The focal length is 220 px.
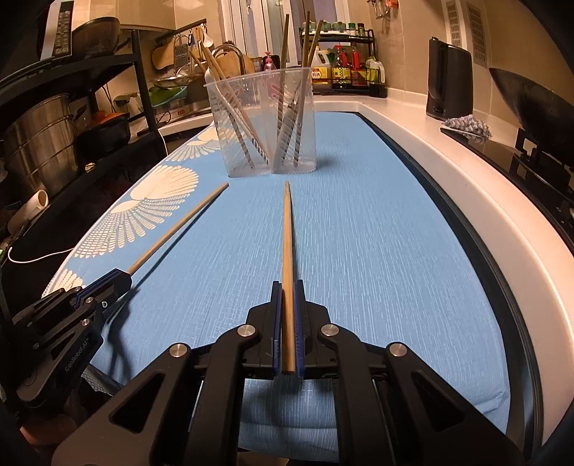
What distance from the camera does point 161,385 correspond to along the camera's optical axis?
0.05 m

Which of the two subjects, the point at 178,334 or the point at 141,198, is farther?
the point at 141,198

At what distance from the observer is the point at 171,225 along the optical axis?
0.24 meters

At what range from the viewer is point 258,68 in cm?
101.5

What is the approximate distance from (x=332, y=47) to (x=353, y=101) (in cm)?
59.6

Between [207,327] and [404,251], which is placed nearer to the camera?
[207,327]

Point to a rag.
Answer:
(466,125)

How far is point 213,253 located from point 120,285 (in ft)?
0.31

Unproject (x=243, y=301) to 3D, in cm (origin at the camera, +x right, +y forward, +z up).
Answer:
(-3.1, 15.3, -4.9)

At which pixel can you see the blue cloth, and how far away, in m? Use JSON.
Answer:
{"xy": [359, 233], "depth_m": 0.199}

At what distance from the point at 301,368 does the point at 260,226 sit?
0.17m

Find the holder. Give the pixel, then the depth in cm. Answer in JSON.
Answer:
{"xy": [264, 125], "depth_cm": 28.3}

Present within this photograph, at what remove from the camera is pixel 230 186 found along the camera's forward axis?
0.31m

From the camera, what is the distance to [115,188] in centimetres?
63.6

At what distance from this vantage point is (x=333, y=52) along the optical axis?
840 mm

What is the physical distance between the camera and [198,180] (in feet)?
1.11

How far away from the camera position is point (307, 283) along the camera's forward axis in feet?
0.54

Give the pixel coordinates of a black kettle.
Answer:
[448, 82]

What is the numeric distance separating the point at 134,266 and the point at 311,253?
166 millimetres

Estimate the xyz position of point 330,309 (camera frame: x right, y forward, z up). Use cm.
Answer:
(3.0, 14.3, -5.2)
